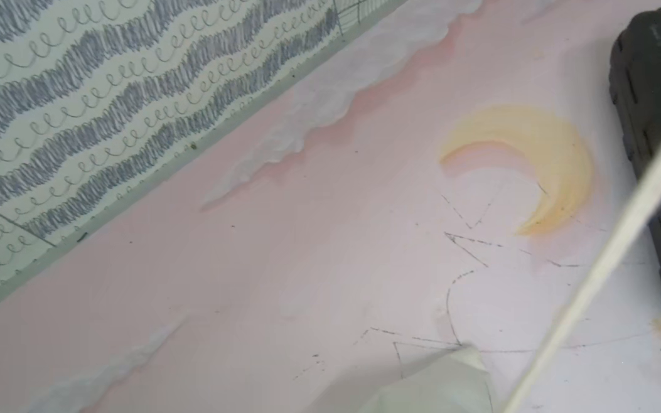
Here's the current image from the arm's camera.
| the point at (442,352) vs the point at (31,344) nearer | The point at (442,352) |
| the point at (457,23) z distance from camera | 527 mm |
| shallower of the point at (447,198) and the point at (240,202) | The point at (447,198) |
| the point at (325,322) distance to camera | 379 mm |
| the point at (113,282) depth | 461 mm |
